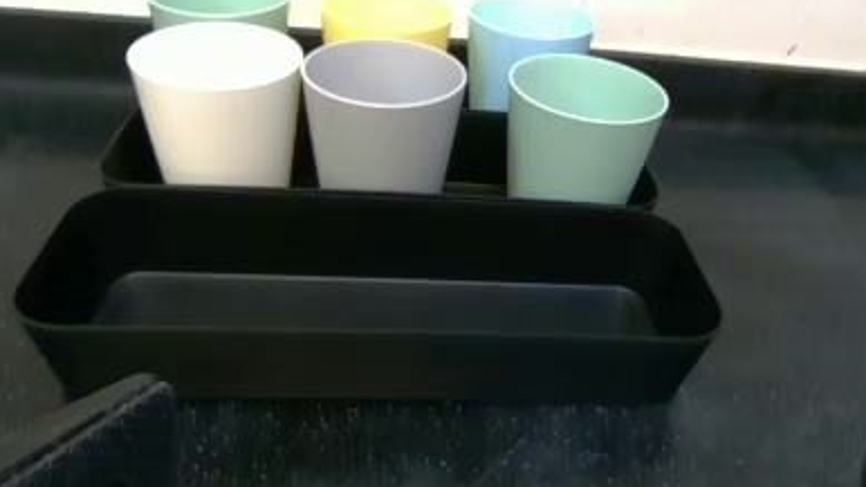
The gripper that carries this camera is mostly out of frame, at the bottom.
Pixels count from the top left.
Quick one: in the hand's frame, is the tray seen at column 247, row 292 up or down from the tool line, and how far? 4.1 inches down.
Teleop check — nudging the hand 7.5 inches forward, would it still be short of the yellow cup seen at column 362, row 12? Yes.
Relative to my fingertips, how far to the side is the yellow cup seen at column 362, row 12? 3.6 inches left.
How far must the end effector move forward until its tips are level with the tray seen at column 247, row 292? 7.8 inches.
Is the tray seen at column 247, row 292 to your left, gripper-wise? Yes.
